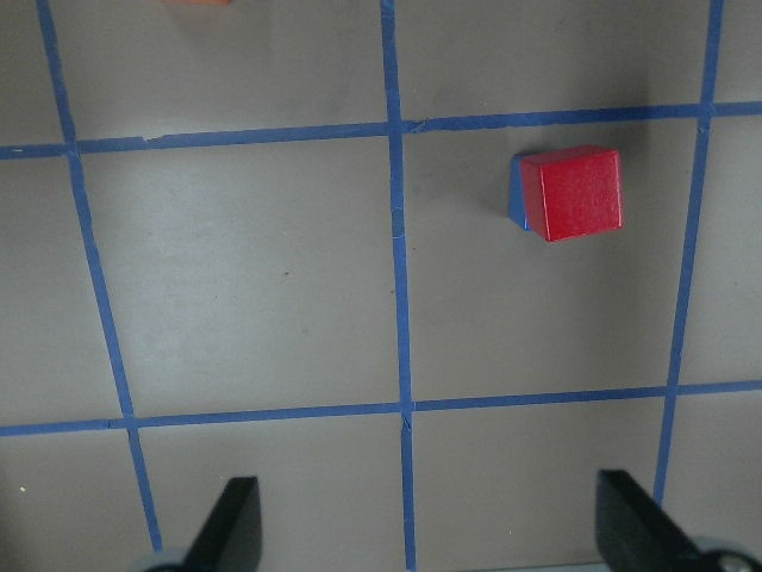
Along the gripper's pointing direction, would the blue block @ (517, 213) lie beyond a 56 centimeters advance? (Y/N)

N

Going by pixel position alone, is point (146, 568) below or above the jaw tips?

below

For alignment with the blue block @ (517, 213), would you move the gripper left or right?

right

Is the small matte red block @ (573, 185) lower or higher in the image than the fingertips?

higher

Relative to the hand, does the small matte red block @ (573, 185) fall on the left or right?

right

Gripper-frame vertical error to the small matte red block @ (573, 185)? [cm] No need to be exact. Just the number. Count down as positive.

-10

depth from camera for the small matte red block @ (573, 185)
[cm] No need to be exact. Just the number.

34

